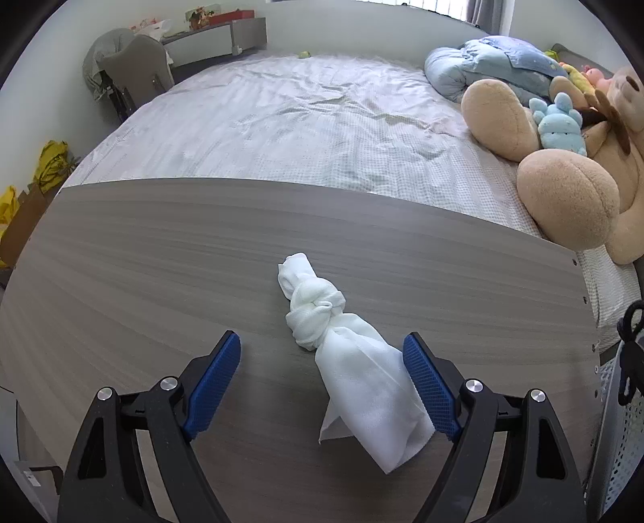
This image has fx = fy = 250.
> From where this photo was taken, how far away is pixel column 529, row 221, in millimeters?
It's about 326 mm away.
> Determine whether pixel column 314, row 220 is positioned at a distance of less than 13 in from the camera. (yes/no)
Yes
